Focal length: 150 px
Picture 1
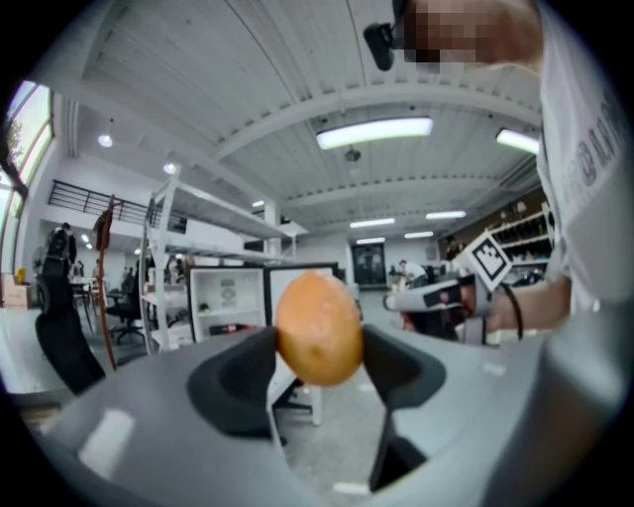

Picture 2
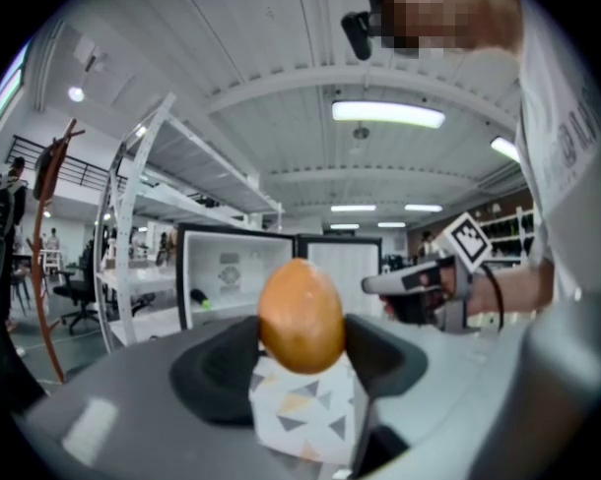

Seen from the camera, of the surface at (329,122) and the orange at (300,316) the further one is the surface at (329,122).
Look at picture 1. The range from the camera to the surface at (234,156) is 1.80 meters.
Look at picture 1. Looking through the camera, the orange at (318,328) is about 0.08 meters away.
